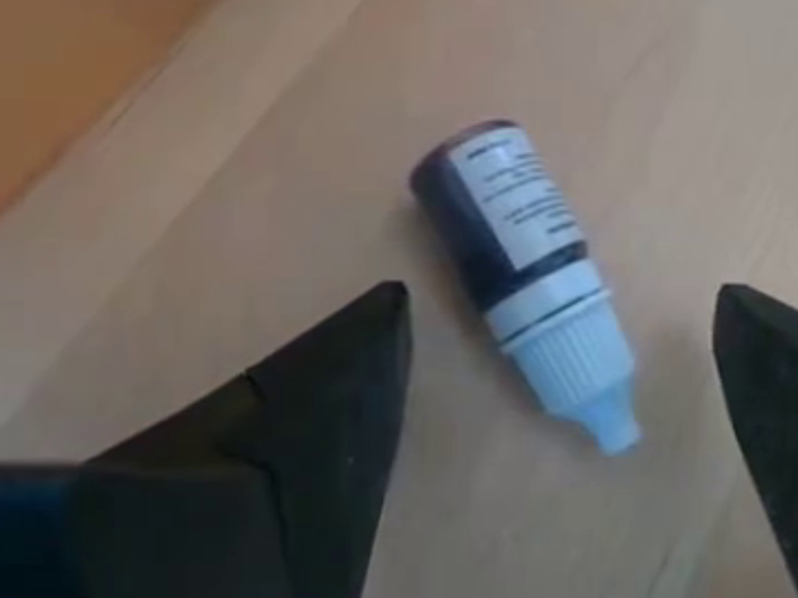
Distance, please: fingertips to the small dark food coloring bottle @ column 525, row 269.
1.7 centimetres
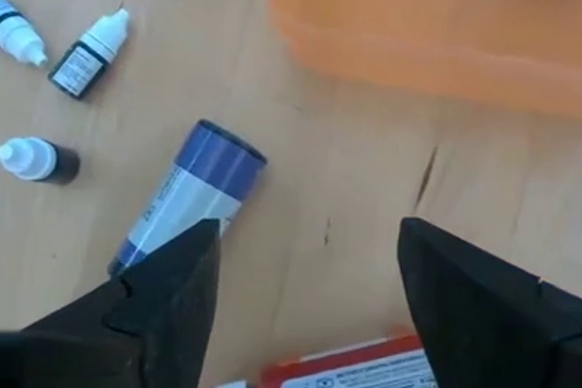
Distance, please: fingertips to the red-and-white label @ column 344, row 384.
9.5 centimetres
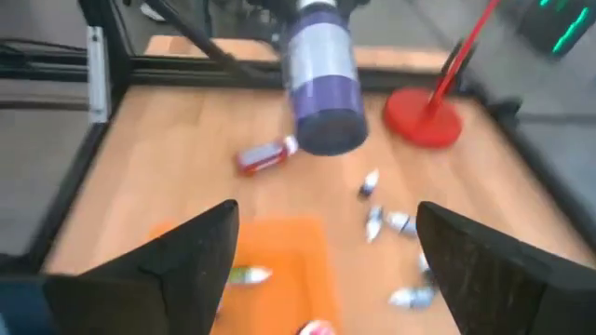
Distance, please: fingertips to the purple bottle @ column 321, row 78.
6.3 centimetres
